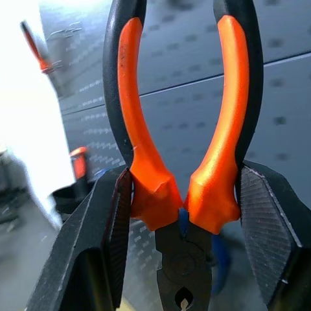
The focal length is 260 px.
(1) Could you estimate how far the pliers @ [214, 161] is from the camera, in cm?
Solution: 8.5 cm
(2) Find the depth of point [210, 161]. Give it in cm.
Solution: 8.6 cm
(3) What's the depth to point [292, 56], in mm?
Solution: 175 mm
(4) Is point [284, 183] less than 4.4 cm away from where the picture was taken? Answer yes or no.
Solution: no
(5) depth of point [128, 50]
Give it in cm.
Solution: 8.2 cm
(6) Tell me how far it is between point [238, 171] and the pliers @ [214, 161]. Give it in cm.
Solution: 1.0 cm
